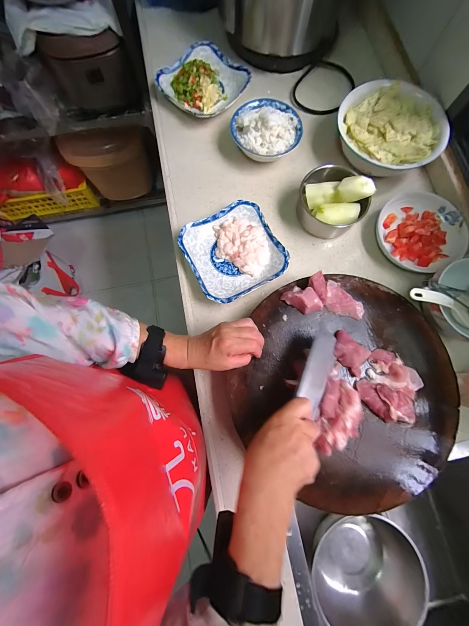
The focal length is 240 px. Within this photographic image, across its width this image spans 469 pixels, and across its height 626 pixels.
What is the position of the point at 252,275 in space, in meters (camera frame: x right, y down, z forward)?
(0.035, -0.073, 0.473)

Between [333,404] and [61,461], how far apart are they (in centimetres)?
34.2

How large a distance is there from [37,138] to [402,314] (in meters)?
1.415

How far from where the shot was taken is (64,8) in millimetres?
674

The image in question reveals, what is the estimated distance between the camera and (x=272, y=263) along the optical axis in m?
0.475

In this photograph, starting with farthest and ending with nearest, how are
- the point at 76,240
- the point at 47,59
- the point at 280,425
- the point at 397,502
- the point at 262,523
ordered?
the point at 76,240 > the point at 47,59 > the point at 397,502 > the point at 280,425 > the point at 262,523

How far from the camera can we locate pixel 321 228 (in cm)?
50.2

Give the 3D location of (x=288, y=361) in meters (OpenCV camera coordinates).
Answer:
(0.092, 0.083, 0.403)

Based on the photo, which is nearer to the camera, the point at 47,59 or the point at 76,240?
the point at 47,59

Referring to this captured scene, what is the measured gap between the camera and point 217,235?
48.8 cm

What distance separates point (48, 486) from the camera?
0.481ft

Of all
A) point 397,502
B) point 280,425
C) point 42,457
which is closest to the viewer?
point 42,457

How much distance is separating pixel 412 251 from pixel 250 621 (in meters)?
0.582

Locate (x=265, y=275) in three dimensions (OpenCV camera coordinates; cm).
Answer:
(6.1, -7.3, 46.7)

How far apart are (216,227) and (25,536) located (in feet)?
1.562

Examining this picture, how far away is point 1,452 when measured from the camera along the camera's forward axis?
13.9 cm

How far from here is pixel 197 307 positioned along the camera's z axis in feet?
1.549

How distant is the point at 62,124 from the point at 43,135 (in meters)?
0.088

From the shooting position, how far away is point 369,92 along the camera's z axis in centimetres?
51.4

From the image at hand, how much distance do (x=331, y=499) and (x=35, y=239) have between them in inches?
58.30

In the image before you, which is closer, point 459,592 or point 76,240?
point 459,592

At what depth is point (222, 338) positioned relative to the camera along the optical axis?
1.138 feet

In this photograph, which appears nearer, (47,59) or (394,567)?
(394,567)
